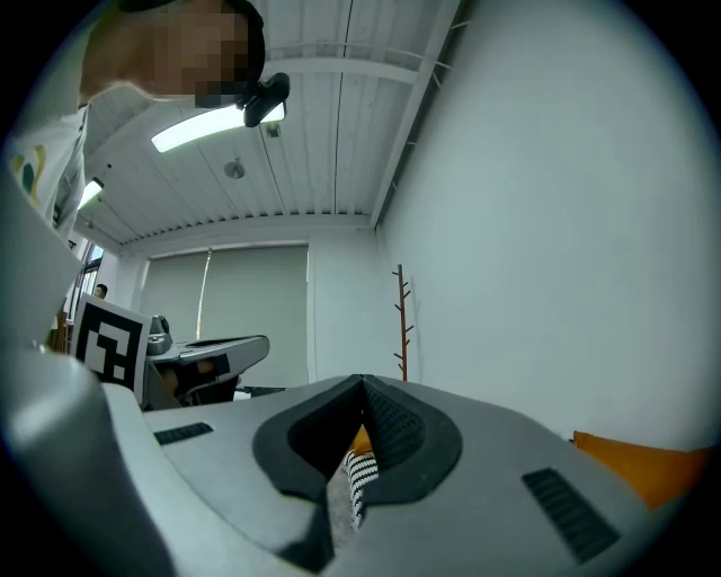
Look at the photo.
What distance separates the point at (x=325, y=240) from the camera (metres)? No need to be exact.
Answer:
About 2.46 metres
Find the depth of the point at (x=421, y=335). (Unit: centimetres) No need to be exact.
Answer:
About 138 centimetres
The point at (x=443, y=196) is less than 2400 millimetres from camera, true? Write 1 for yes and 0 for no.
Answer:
1
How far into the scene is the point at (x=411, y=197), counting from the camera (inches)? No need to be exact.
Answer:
About 60 inches
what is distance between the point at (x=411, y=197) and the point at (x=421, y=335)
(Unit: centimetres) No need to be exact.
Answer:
About 130 centimetres
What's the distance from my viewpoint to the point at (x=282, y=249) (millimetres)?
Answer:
About 2494 millimetres
